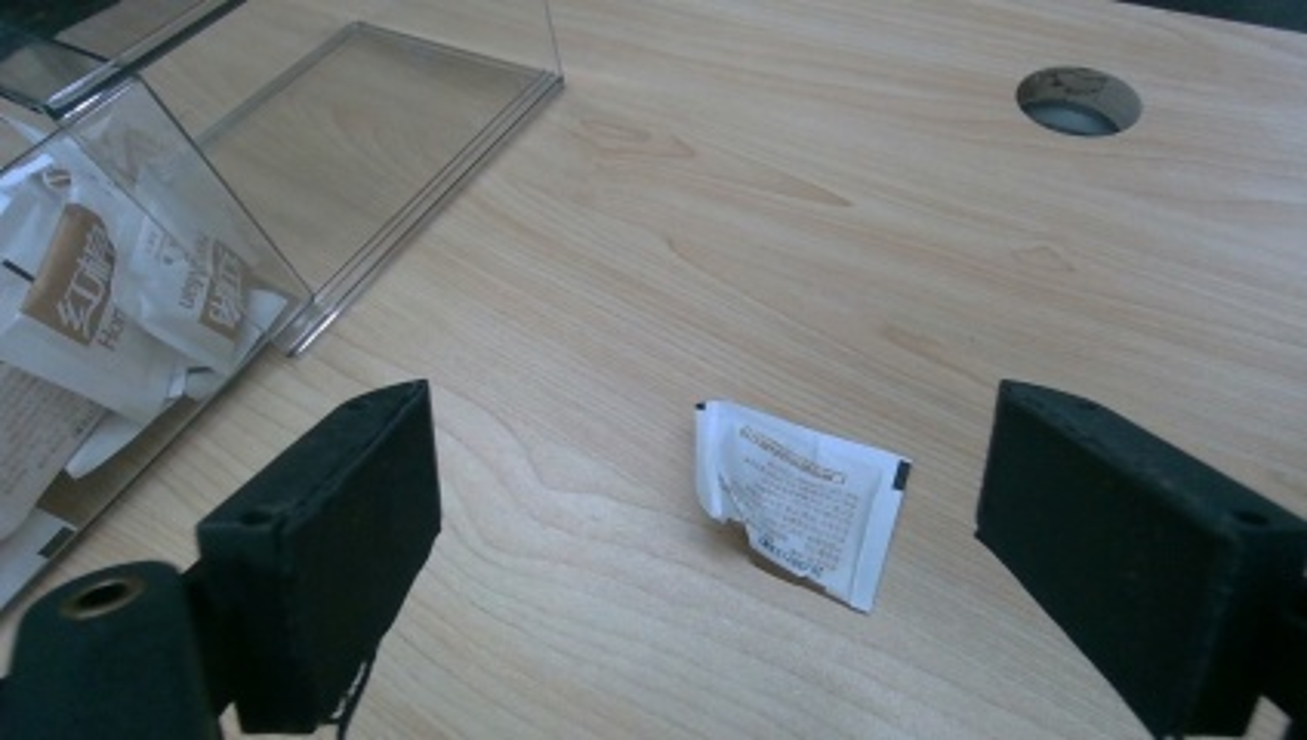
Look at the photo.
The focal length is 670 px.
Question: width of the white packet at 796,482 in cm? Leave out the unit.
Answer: 5.9

